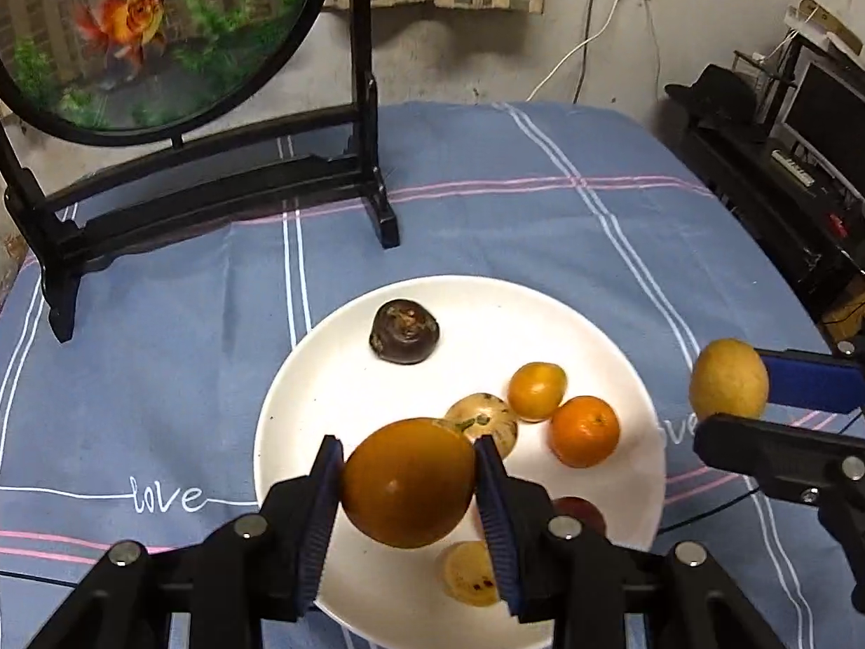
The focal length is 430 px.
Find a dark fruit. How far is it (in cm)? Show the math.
Position in the image: (404, 331)
Opposite edges: (373, 323), (436, 341)
Size in the image = √((436 - 373)² + (341 - 323)²) = 66 px
Actual size ≈ 4.5 cm
Depth = focal length × actual size / size in the image = 430 × 4.5 / 66 = 29.3 cm
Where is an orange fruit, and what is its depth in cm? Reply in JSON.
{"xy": [582, 436], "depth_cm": 23.8}
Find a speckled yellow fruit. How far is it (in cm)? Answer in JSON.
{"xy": [730, 376], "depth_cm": 9.1}
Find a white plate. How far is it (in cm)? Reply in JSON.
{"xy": [329, 388], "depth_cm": 28.3}
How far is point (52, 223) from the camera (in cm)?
31.6
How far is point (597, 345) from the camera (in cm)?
28.7
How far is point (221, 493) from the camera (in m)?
0.248
